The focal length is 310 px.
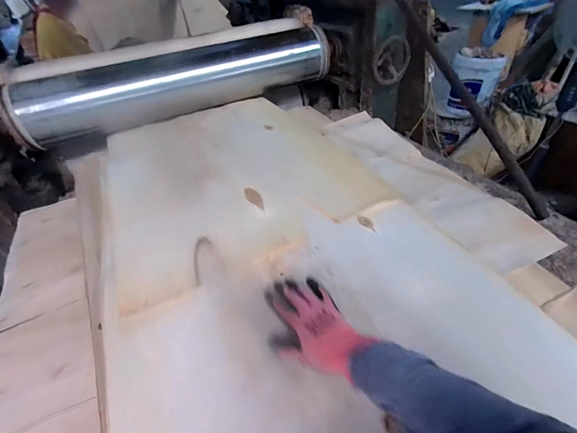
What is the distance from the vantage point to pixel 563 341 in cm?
44.2

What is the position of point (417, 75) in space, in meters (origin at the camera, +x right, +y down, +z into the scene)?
(0.546, -0.600, 1.307)

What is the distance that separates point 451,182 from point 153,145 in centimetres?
89.0

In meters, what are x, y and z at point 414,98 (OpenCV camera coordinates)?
(0.572, -0.533, 1.389)

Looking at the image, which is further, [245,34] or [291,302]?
[245,34]

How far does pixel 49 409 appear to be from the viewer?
0.565 m

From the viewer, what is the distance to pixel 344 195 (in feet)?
2.314

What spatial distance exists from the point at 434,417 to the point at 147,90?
4.229 ft

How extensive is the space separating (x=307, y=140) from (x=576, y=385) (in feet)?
2.776

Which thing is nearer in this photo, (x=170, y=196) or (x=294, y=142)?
(x=170, y=196)

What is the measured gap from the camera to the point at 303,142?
1012 mm

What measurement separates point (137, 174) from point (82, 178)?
23.1 cm

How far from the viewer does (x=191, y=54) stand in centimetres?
115.8

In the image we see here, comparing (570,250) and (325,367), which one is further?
(570,250)

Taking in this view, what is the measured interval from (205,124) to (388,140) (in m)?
0.624

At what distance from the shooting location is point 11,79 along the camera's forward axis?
1039 millimetres

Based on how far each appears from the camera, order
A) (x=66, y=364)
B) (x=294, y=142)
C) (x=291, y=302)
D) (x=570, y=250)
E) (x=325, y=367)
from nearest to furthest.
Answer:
(x=325, y=367) < (x=291, y=302) < (x=66, y=364) < (x=570, y=250) < (x=294, y=142)

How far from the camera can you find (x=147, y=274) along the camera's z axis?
598 mm

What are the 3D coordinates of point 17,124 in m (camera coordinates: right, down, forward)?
(-0.869, -0.294, 0.985)

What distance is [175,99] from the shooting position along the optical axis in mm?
1220

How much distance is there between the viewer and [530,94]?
6.172 ft

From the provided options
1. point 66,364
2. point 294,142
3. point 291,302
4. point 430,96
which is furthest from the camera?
point 430,96

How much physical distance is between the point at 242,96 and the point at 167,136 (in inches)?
16.16
